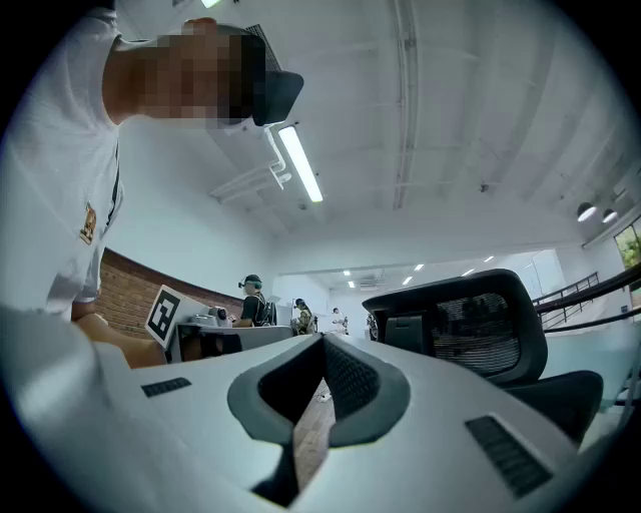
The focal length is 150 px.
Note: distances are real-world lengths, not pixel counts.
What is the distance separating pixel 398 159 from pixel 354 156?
89.4cm

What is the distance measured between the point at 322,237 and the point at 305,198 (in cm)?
111.5

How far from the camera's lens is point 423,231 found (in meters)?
3.317

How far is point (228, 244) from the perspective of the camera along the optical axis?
10.352 ft

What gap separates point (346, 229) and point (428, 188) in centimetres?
238.0

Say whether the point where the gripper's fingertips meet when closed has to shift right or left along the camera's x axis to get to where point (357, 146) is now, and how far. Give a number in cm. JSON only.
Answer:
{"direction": "right", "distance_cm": 66.1}

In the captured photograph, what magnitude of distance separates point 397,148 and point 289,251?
3.529 metres

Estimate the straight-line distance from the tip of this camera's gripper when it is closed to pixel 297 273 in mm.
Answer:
3898

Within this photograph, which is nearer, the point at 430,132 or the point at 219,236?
the point at 430,132

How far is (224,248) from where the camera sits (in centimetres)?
305.3

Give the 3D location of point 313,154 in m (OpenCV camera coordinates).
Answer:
(-0.149, -1.941, 2.592)

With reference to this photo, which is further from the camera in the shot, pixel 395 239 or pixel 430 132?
pixel 395 239

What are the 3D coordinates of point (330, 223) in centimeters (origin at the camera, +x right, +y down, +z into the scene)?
(22.8, -87.4, 410.6)

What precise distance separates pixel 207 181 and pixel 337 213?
3259mm

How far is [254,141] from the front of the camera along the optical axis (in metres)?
2.270

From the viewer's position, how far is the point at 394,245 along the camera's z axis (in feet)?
11.217

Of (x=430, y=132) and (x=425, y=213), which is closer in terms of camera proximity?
(x=430, y=132)

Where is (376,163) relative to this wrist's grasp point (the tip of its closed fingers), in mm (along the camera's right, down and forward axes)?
(1099, -1900, 2565)

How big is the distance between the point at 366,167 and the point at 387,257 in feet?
6.664

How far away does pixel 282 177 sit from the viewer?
7.862 ft

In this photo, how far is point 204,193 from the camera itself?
265.1cm

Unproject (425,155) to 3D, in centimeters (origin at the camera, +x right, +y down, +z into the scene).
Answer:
(214.2, -207.0, 243.0)

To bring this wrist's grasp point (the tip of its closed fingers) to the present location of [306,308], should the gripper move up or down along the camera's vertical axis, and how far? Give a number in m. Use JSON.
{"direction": "down", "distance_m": 1.235}

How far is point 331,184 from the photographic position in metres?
3.206

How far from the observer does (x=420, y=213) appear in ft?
11.349
